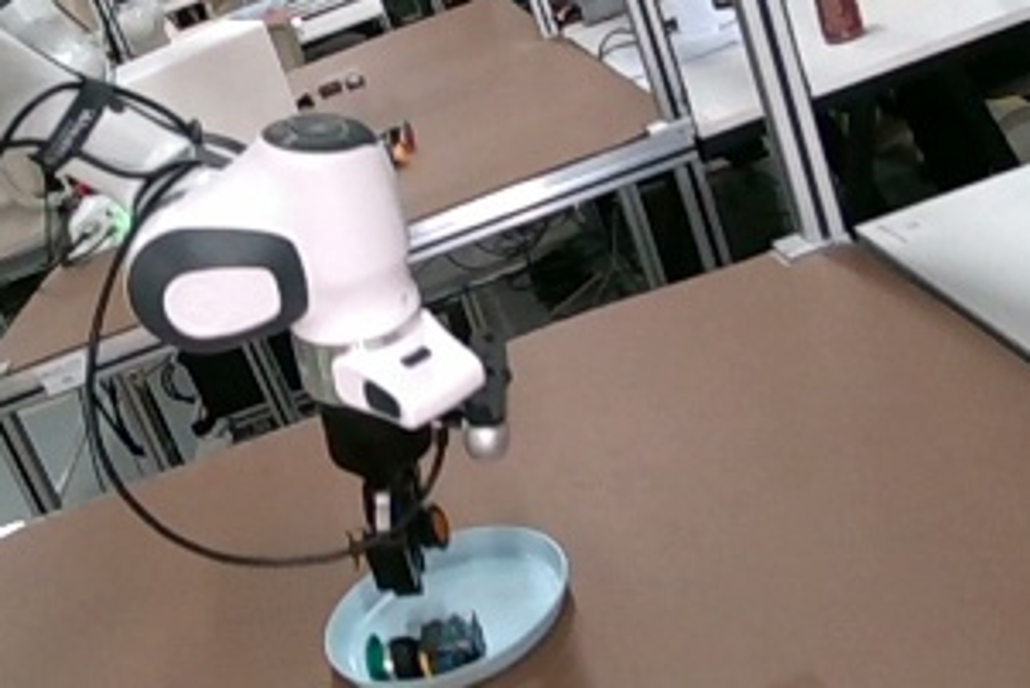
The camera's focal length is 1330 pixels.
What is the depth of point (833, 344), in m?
1.170
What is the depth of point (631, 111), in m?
2.243
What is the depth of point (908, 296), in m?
1.208
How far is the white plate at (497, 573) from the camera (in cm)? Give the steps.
Real size ≈ 18.3 cm
Opposite edges: (336, 673), (565, 559)
Size in pixels = sqrt((565 - 336)^2 + (673 - 559)^2) = 256 px
Distance from the camera = focal length * real size / size in pixels = 1330 * 18.3 / 256 = 95.1 cm
